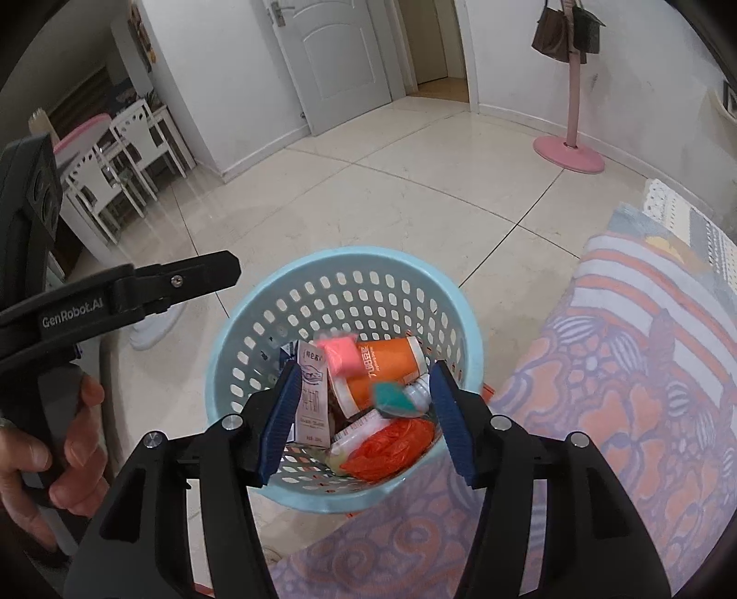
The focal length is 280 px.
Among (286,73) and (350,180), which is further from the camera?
(286,73)

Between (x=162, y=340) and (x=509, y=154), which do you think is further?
(x=509, y=154)

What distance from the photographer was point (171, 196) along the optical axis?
1.814 meters

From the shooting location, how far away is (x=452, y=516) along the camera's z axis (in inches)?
3.96

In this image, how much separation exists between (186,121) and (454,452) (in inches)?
84.60

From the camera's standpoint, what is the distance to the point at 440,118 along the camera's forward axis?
1423mm

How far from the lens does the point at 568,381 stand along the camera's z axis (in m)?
0.124

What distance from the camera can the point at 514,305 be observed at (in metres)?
0.602

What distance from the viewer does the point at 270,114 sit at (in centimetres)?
143.2

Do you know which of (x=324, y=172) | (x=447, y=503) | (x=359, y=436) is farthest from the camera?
(x=324, y=172)

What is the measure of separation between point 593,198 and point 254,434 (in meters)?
1.183

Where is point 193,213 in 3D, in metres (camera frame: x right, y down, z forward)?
(-1.032, -0.507, 1.396)

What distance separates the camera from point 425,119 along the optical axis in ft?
4.765

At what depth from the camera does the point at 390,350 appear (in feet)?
1.149

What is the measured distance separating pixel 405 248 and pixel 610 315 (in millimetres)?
675

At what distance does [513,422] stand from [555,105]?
166.7cm

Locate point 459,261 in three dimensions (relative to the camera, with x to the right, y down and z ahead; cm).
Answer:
(24.3, -10.1, 72.0)

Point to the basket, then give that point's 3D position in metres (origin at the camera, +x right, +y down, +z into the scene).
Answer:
(258, 295), at (-0.128, -0.004, 0.316)

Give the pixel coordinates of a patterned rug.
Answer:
[622, 378]
